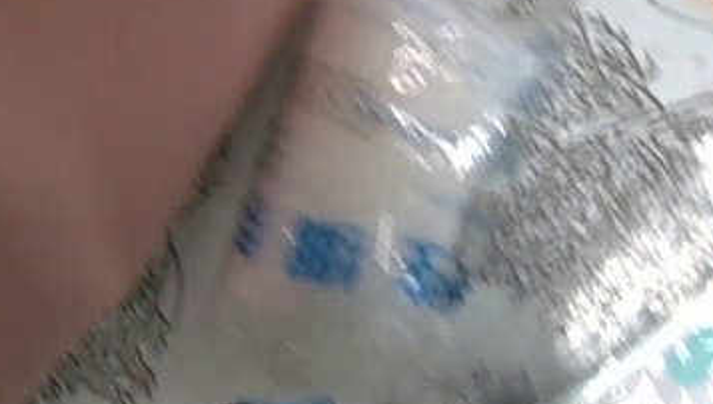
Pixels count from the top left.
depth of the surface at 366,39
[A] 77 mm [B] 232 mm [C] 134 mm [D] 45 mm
C
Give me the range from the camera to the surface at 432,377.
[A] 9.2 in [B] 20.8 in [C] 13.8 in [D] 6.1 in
D
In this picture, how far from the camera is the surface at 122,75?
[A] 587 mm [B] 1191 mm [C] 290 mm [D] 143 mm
D
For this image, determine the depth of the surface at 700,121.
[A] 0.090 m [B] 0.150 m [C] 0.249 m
B
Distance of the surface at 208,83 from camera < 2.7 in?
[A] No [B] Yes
A
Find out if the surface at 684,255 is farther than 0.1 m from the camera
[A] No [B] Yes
B
